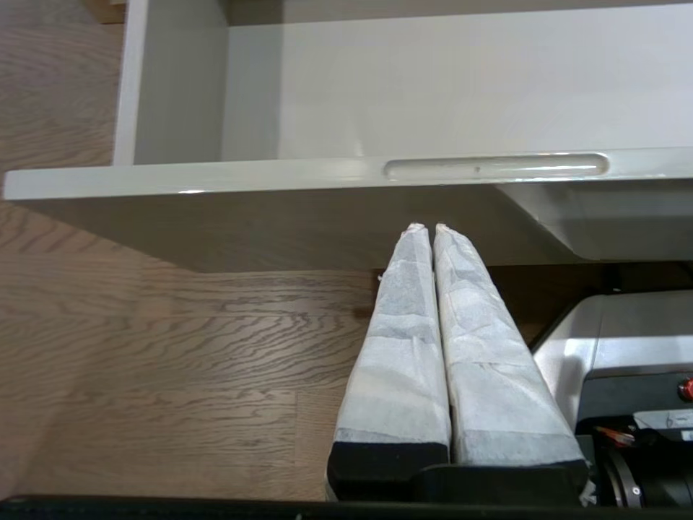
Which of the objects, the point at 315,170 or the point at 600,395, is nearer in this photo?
the point at 315,170

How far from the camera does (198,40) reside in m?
0.467

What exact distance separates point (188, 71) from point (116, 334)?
633 mm

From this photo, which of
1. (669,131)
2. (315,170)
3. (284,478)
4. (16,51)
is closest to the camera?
(315,170)

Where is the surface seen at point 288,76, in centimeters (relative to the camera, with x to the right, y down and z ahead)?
(-6.3, -20.3, 53.0)

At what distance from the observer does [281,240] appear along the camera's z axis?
0.376 metres

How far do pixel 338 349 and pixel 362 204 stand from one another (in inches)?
23.11

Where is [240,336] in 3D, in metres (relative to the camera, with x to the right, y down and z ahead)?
(-0.191, 0.141, 0.877)

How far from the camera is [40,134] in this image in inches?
41.16

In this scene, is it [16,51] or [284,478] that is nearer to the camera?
[284,478]

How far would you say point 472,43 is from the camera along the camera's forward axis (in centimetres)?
50.6

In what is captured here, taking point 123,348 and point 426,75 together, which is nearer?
point 426,75

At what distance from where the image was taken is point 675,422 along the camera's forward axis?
530mm

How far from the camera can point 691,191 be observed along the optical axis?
259mm

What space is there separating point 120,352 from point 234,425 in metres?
0.260

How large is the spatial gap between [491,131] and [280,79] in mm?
239

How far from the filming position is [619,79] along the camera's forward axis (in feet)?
1.562

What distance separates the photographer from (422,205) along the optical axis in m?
0.293

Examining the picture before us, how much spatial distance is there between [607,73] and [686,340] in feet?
1.115

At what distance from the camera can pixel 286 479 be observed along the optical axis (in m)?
0.813

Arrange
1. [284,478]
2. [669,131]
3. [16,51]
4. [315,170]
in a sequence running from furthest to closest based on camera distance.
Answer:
[16,51]
[284,478]
[669,131]
[315,170]

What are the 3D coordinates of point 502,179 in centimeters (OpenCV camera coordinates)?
(8.7, -4.5, 25.6)

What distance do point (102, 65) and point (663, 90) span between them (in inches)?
42.06
